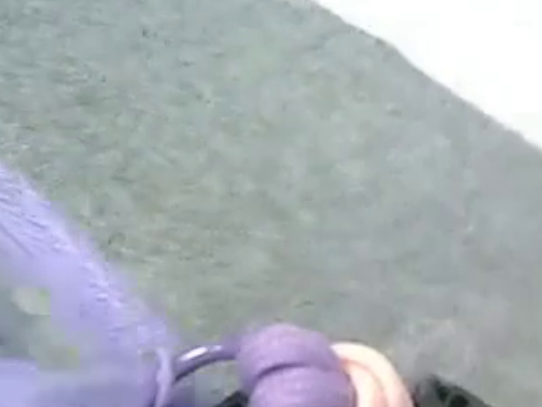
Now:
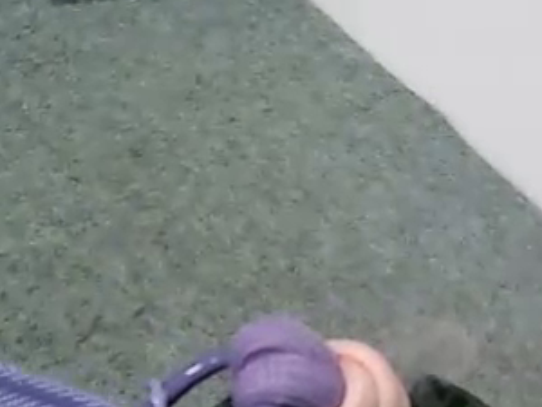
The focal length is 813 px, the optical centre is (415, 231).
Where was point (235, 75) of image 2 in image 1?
[181, 25]
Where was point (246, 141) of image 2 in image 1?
[200, 83]
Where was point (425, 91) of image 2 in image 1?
[374, 26]
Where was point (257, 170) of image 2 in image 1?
[214, 108]
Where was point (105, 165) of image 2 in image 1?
[58, 113]
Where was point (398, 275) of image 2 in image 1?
[370, 192]
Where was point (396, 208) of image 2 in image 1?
[360, 133]
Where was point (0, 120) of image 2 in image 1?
out of view
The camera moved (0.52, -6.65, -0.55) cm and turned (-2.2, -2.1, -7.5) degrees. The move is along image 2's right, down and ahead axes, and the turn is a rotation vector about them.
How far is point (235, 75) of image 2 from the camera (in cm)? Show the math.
In image 1: (181, 25)
Lens distortion: small
Corrected for the turn = (181, 25) rotated by (2.2, 2.1, 7.5) degrees = (241, -33)
Shift in y = -33 - 75 = -108 px
Pixels from centre = -33 - 231 = -264 px
Depth = (focal length * move down - pixels from centre * move ahead) / shift = (813 * (-6.65) - (-264) * (-0.55)) / (-108) = (-5406.45 - 145.2) / (-108) = -5551.65 / (-108) = 51.4 cm
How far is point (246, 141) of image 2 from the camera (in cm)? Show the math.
In image 1: (200, 83)
Lens distortion: small
Corrected for the turn = (200, 83) rotated by (2.2, 2.1, 7.5) degrees = (253, 27)
Shift in y = 27 - 141 = -114 px
Pixels from centre = 27 - 231 = -204 px
Depth = (focal length * move down - pixels from centre * move ahead) / shift = (813 * (-6.65) - (-204) * (-0.55)) / (-114) = (-5406.45 - 112.2) / (-114) = -5518.65 / (-114) = 48.4 cm
